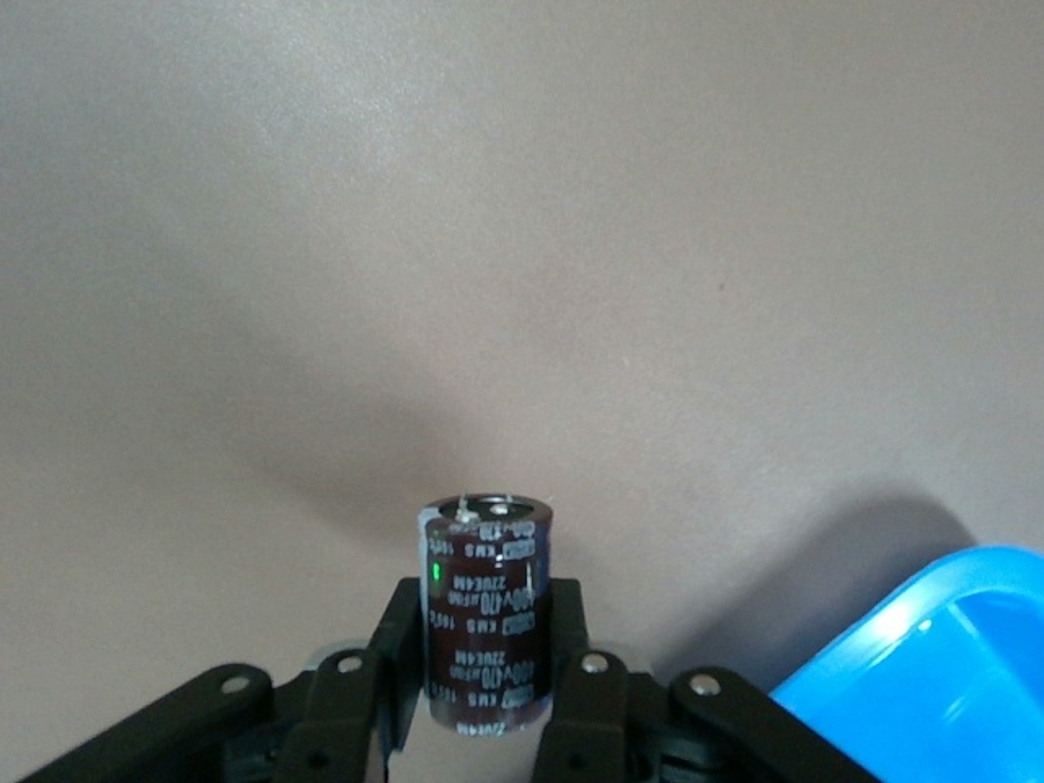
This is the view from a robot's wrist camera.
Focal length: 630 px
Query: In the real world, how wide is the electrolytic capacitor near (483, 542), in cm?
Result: 2.6 cm.
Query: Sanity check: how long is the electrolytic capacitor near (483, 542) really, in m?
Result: 0.050 m.
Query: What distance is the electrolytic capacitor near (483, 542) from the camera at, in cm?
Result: 12.6 cm.
